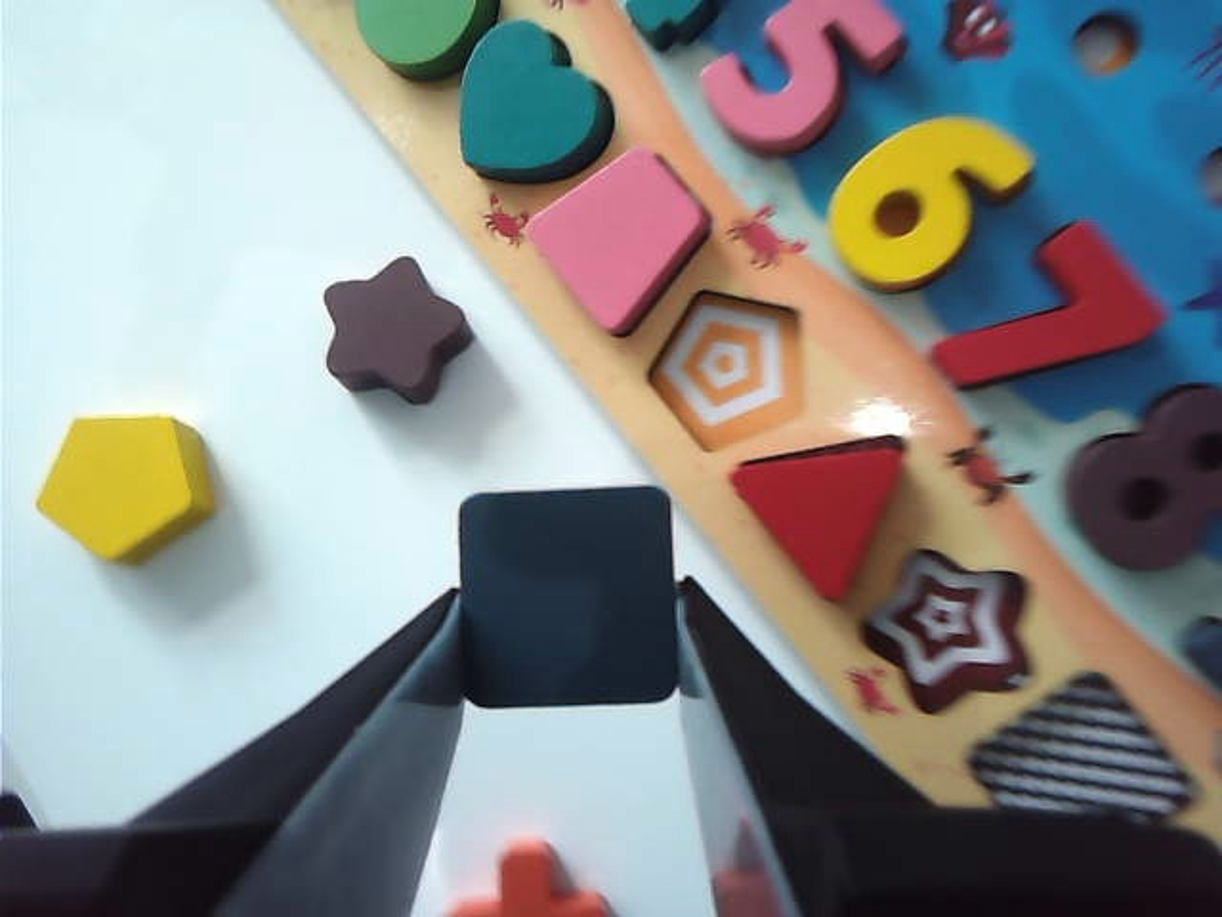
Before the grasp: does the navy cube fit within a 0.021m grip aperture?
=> No.
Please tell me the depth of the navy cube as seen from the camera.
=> In this image, the depth of the navy cube is roughly 0.127m.
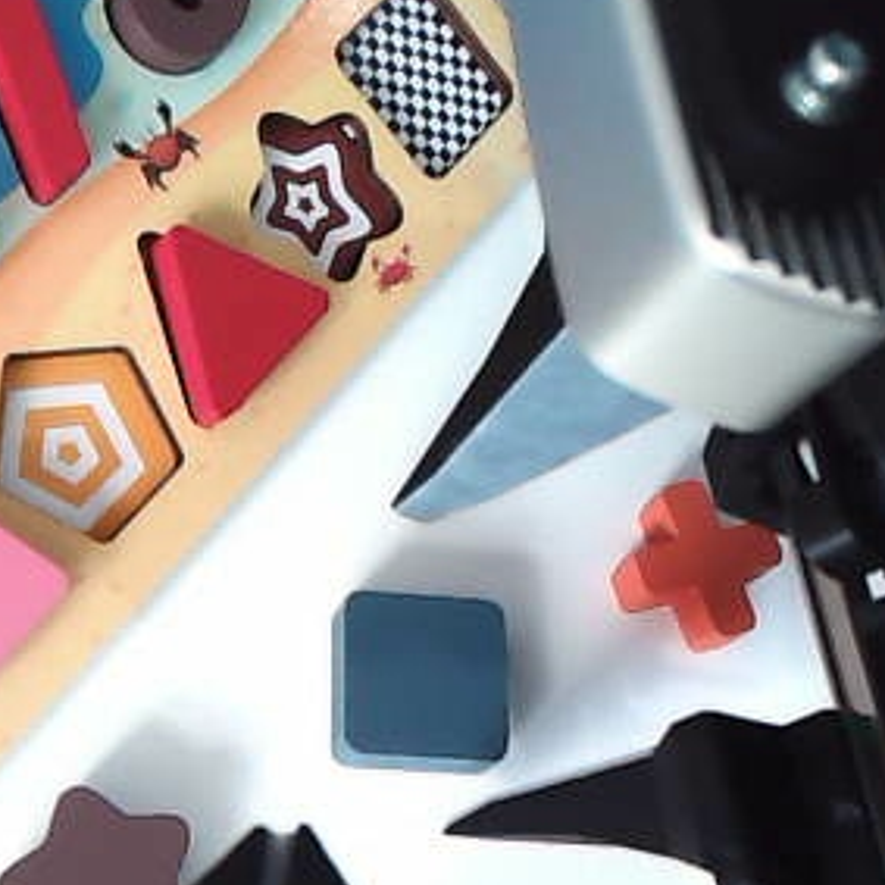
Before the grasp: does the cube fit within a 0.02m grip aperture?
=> No.
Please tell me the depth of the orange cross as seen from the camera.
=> In this image, the depth of the orange cross is roughly 0.288m.
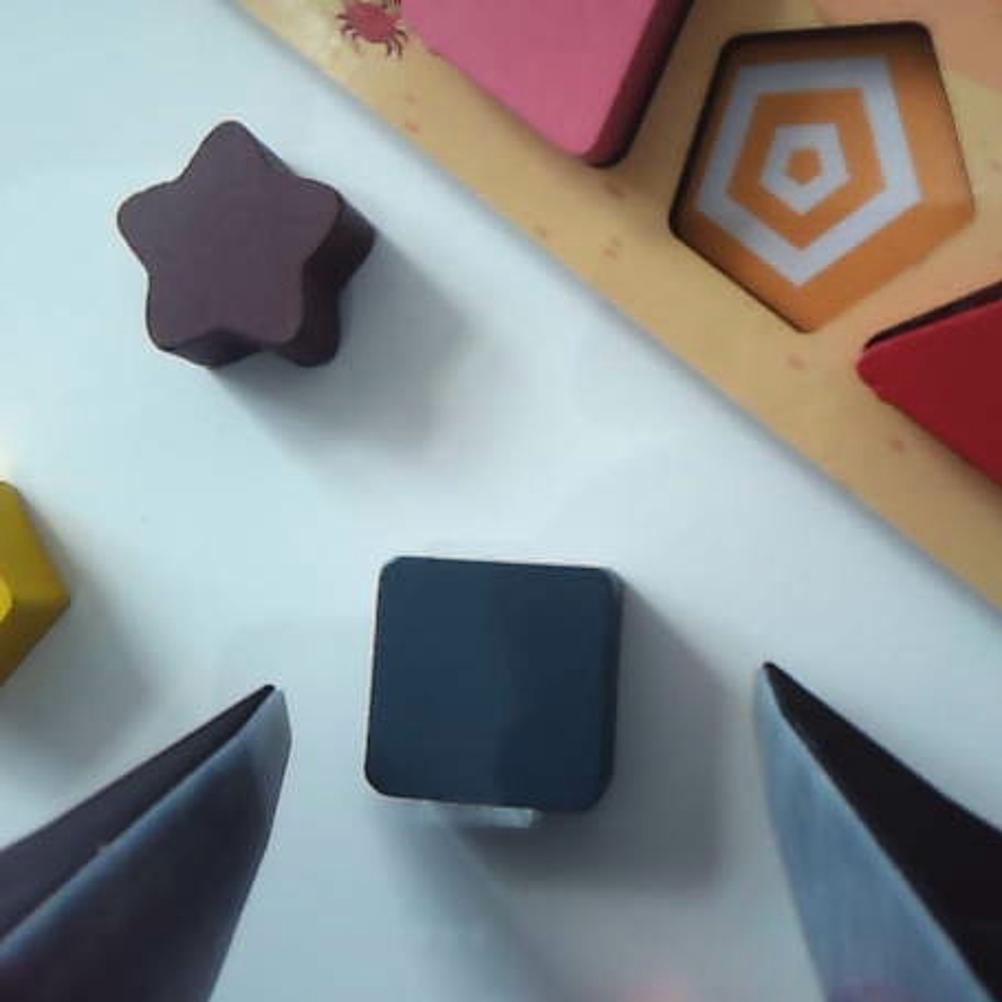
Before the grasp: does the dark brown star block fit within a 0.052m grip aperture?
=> Yes.
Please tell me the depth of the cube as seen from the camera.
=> In this image, the depth of the cube is roughly 0.131m.
